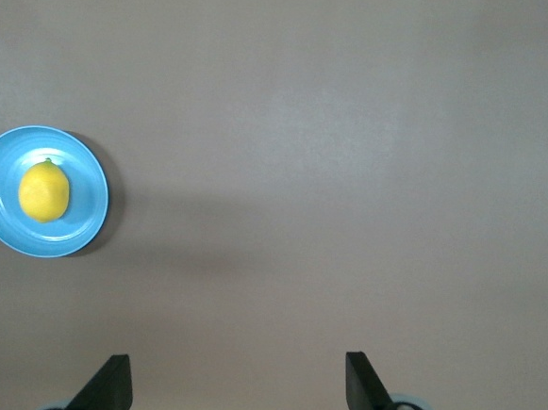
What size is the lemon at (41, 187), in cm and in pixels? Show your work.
Real size ≈ 8.1 cm
Edge pixels: (31, 167), (57, 219)
Size in the image = sqrt((57 - 31)^2 + (219 - 167)^2) = 58 px
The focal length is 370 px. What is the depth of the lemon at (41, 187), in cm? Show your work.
Depth = focal length * real size / size in the image = 370 * 8.1 / 58 = 51.7 cm
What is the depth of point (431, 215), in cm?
57.7
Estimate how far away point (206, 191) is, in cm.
56.7
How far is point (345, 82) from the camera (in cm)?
54.2
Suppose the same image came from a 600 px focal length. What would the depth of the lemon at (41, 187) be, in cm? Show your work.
Depth = focal length * real size / size in the image = 600 * 8.1 / 58 = 83.8 cm
